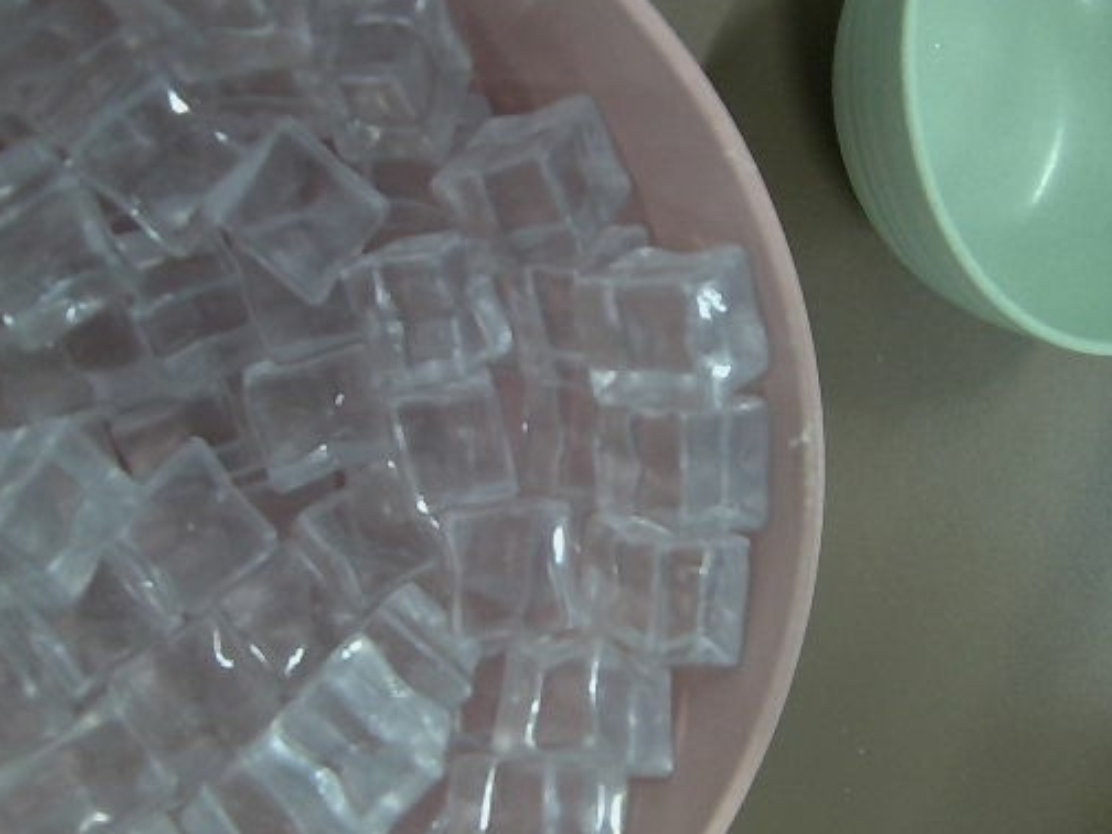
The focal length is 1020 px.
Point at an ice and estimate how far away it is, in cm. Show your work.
Pixel: (665, 590)
Edges: (578, 579), (743, 606)
Size in pixels = √((743 - 578)² + (606 - 579)²) = 167 px
True size ≈ 3.1 cm
Depth = focal length · true size / size in pixels = 1020 · 3.1 / 167 = 18.9 cm
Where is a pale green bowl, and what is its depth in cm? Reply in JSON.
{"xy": [1033, 47], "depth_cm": 28.4}
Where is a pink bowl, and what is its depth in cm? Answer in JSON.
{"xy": [557, 25], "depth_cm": 17.4}
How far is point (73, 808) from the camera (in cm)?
18.0
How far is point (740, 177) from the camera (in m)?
0.17
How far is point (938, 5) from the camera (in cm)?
27.2
